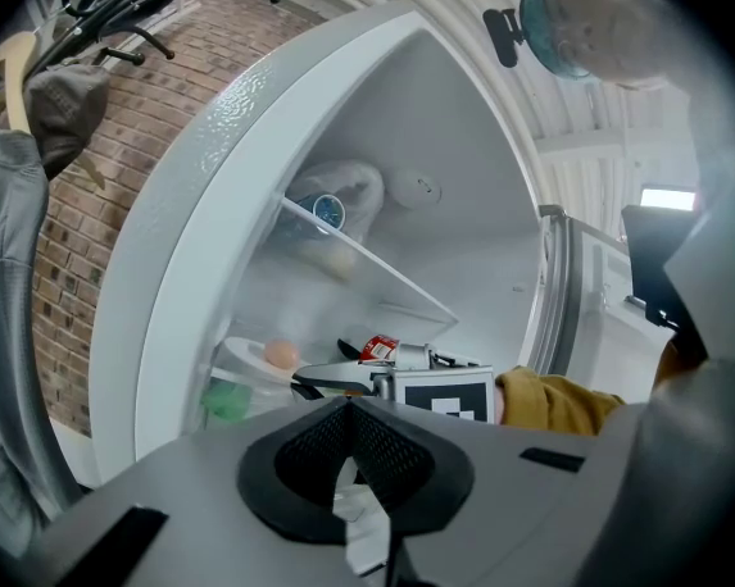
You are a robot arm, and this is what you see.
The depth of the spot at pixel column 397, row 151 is 302 millimeters.
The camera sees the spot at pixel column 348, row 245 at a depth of 239 millimeters.
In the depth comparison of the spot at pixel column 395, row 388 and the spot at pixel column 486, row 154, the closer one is the spot at pixel column 395, row 388.
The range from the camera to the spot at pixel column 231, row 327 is 376 millimeters.
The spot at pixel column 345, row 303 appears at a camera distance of 558 millimeters.
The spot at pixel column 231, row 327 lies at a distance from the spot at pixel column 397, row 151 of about 494 millimeters.
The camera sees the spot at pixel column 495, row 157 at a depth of 242 millimeters.
